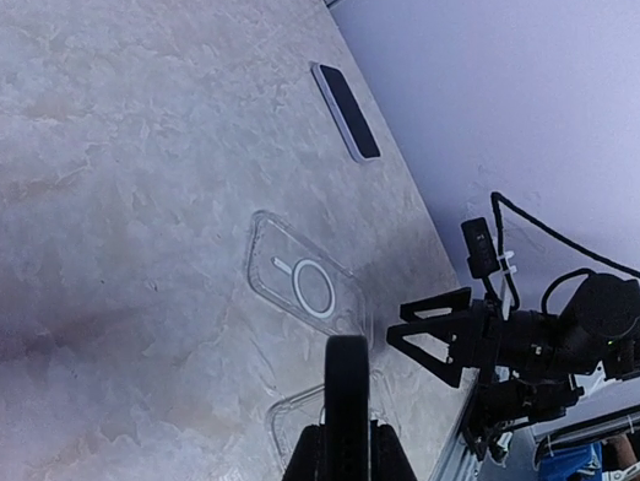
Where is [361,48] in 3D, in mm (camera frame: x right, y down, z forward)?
(79, -380, 800)

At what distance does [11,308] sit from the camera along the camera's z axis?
17.8cm

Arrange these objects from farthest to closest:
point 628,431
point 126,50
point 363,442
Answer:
point 628,431 → point 126,50 → point 363,442

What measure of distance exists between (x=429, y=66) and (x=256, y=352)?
0.644 metres

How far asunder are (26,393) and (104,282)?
8.0 cm

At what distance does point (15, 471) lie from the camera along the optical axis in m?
0.147

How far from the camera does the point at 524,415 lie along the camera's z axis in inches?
20.96

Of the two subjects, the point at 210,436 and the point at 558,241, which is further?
the point at 558,241

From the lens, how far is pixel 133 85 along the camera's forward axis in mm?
297

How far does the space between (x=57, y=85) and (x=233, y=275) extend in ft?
0.609

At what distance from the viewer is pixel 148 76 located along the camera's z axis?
1.029ft

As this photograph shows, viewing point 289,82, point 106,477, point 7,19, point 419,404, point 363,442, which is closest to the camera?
point 363,442

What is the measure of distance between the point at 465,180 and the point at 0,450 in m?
0.763

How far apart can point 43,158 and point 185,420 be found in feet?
0.579

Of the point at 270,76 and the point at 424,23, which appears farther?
the point at 424,23

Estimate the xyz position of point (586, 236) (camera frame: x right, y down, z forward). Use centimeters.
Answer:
(46.5, -0.5, 65.9)

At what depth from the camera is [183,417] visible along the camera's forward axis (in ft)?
0.771

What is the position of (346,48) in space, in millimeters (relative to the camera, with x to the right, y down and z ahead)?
(44, -338, 714)

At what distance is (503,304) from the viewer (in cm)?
36.6

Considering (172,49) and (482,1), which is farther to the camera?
(482,1)

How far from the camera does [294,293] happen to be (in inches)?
14.25

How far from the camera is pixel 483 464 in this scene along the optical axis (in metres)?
0.527

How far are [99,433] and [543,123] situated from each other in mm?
750
